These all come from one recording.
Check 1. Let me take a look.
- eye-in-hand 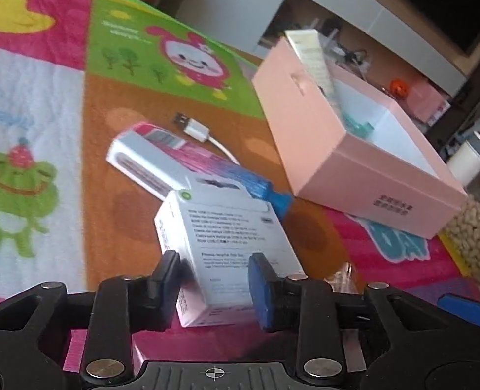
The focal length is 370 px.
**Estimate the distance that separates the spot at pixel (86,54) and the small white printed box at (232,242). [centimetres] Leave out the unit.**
22.7

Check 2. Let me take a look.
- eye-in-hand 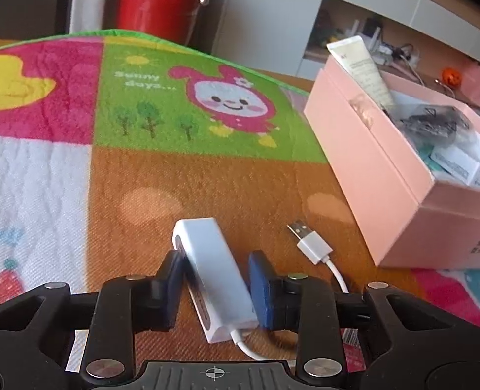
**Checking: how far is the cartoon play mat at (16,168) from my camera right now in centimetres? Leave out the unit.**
18.7

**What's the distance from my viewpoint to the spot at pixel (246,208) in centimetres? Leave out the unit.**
22.5

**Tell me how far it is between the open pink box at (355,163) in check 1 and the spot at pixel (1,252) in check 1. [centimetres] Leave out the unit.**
24.4

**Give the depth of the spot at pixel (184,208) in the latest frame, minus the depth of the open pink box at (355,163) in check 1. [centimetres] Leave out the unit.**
-6.7

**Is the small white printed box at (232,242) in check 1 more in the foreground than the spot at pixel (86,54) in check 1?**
yes

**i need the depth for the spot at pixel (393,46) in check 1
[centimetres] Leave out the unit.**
201.7

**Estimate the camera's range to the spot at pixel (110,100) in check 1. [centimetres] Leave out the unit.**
25.7

